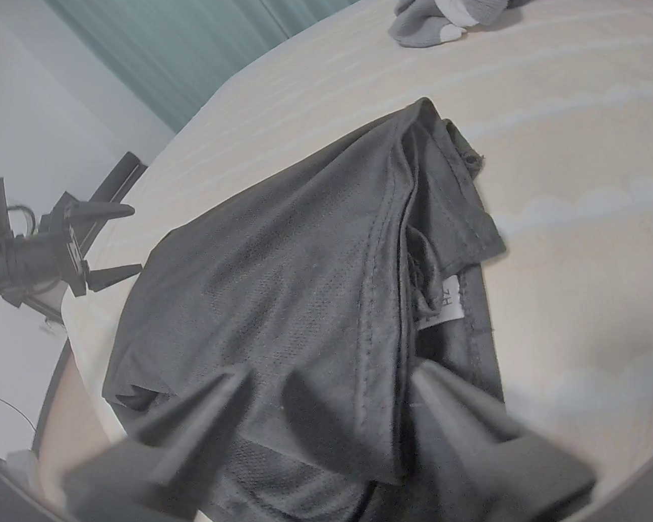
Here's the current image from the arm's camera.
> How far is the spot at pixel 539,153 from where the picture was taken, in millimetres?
109
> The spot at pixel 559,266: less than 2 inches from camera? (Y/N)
N.
